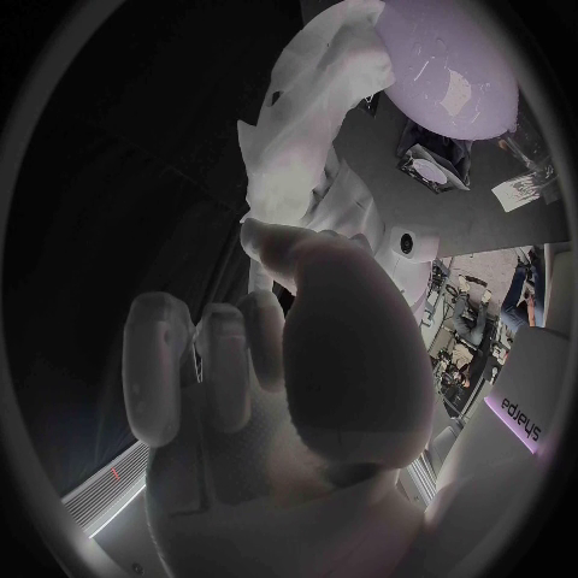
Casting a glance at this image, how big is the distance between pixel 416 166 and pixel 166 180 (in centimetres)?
67.9

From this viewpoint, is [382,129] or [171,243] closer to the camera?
[382,129]

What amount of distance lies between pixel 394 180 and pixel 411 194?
0.064 meters

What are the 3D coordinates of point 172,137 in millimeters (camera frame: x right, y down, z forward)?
(-317, -344, 319)

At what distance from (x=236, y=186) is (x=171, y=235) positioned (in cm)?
33.2

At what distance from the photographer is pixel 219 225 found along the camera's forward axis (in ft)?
2.221

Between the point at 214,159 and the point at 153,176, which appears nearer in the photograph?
the point at 153,176

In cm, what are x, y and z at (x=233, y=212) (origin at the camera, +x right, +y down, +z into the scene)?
(-24.0, -28.7, 70.8)

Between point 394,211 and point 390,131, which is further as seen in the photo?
point 394,211

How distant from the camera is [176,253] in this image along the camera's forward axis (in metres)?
0.525

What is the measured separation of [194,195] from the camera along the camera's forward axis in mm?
490

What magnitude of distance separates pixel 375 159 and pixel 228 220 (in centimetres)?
62.7

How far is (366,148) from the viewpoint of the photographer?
1.204ft

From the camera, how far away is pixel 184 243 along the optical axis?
21.36 inches

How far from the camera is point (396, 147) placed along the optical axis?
290mm

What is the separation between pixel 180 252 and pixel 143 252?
150 millimetres

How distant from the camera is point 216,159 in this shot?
0.493 m

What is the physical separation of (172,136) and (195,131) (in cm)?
8.0

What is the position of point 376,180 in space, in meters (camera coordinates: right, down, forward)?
(0.302, -0.286, 0.438)

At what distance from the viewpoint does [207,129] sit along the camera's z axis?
1.306ft

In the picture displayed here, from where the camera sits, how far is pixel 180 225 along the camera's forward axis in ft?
1.609

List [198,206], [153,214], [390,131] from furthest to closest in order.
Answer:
[198,206]
[153,214]
[390,131]

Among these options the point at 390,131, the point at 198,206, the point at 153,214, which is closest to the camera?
the point at 390,131
